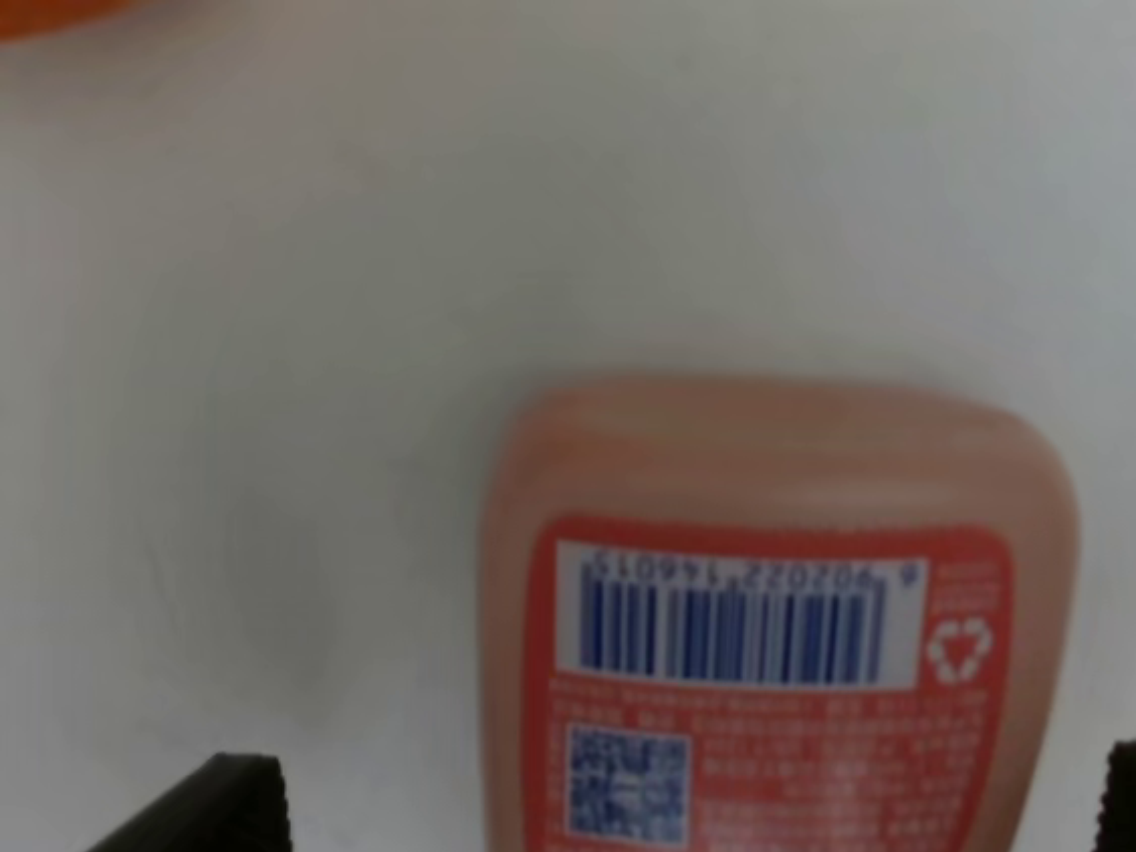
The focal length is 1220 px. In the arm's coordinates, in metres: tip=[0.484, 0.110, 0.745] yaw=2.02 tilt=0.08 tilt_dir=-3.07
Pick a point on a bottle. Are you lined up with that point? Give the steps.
Bottle: at (777, 667)
Going straight down, the gripper lands at: (689, 790)
Error right in the image ~ 0.006 m
Error up in the image ~ 0.022 m
Image right, in the arm's axes = (cos(yaw), sin(yaw)) = (cos(2.02), sin(2.02)) = (-0.434, 0.901)
Image up, in the arm's axes = (-sin(yaw), cos(yaw)) = (-0.901, -0.434)
Move = error right * image right + error up * image up = 0.006 * (-0.434, 0.901) + 0.022 * (-0.901, -0.434) = (-0.022, -0.004) m
Target = tip + move = (0.484, 0.110) + (-0.022, -0.004) = (0.462, 0.106) m
Distance to move = sqrt((-0.022)**2 + (-0.004)**2) = 0.022 m
Lined up (within 0.02 m)? 0.022 >= 0.02, so no
